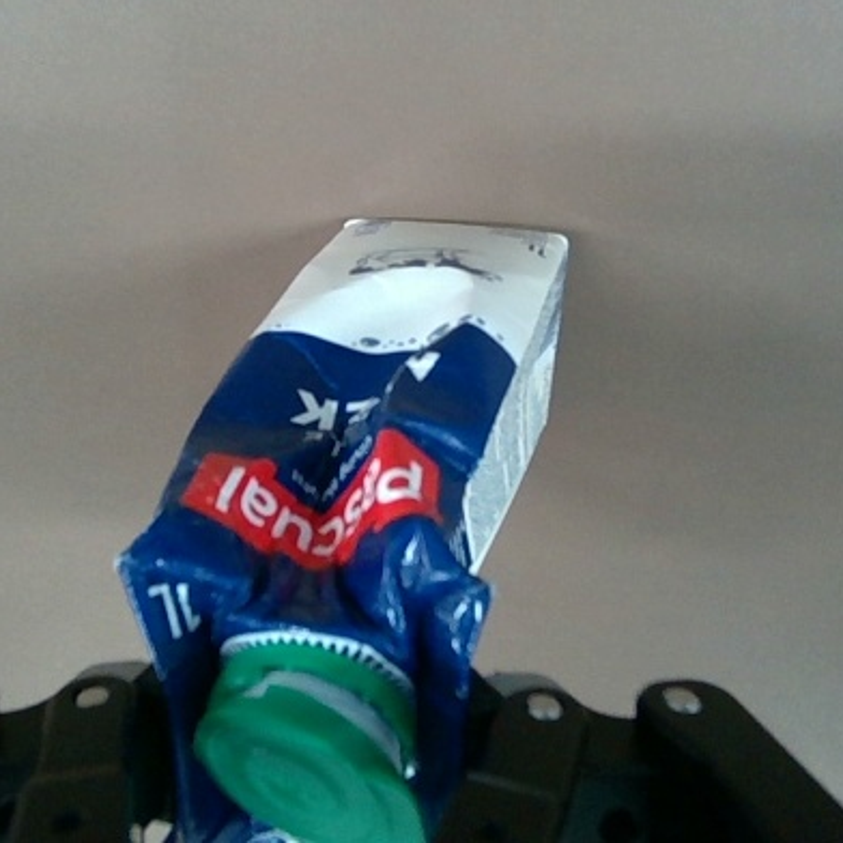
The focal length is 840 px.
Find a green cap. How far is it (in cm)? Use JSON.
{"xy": [304, 736], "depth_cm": 10.0}
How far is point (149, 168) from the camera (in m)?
0.288
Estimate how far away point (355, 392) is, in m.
0.144
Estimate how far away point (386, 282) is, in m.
0.184
